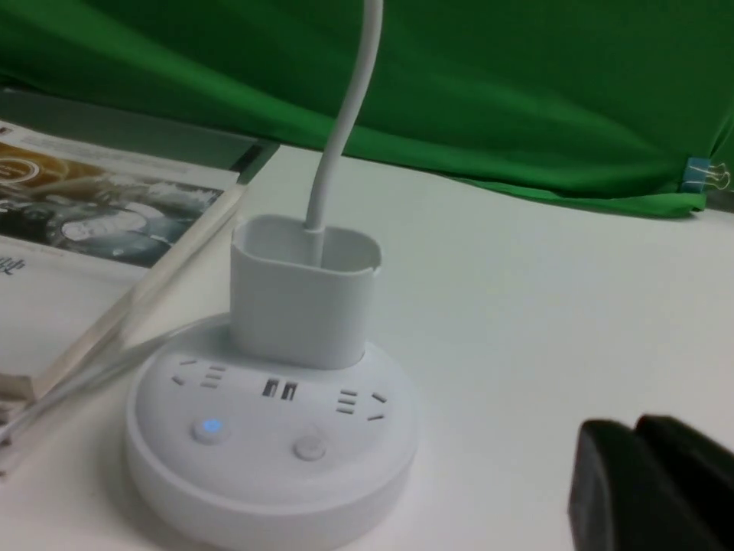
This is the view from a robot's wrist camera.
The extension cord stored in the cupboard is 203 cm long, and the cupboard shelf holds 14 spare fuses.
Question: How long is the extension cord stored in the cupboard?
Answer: The extension cord is 203 cm long.

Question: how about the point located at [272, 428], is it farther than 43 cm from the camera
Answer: No

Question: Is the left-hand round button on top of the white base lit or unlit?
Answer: Lit, glowing blue

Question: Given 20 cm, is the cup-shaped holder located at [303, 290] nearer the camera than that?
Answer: No

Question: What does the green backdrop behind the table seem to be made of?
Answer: It seems to be made of fabric.

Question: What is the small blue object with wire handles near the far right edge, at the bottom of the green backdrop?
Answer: It is a binder clip.

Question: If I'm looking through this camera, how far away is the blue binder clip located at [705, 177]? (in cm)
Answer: Around 59.5 cm

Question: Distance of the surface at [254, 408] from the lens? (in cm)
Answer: Around 29.8 cm

